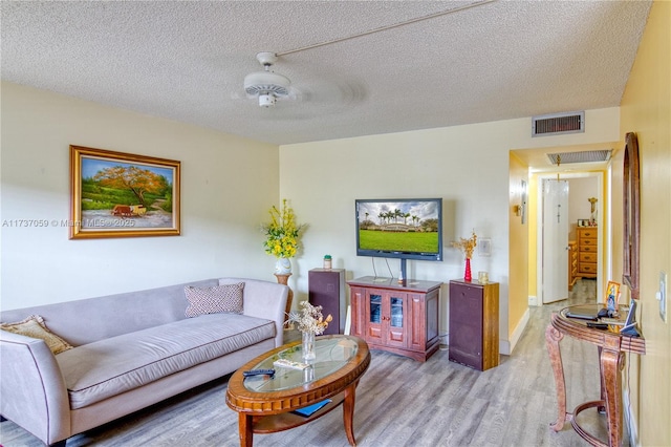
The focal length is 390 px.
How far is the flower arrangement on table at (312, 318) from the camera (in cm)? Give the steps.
Opposite edges: (289, 312), (322, 334)
Physical size ≈ 26.1 cm
Size in pixels = √((322 − 289)² + (334 − 312)²) = 40 px
Depth = focal length × physical size ÷ size in pixels = 390 × 26.1 ÷ 40 = 254.5 cm
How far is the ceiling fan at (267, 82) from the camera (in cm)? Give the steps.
Opposite edges: (267, 52), (267, 107)
Physical size ≈ 33.1 cm
Size in pixels = 107 − 52 = 55 px
Depth = focal length × physical size ÷ size in pixels = 390 × 33.1 ÷ 55 = 234.7 cm
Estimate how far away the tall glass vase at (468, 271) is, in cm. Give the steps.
Opposite edges: (468, 257), (467, 282)
Physical size ≈ 24.8 cm
Size in pixels = √((468 − 467)² + (282 − 257)²) = 25 px
Depth = focal length × physical size ÷ size in pixels = 390 × 24.8 ÷ 25 = 386.9 cm
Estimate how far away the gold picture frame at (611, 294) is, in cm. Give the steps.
Opposite edges: (614, 281), (611, 310)
Physical size ≈ 19.4 cm
Size in pixels = √((614 − 611)² + (310 − 281)²) = 29 px
Depth = focal length × physical size ÷ size in pixels = 390 × 19.4 ÷ 29 = 260.9 cm
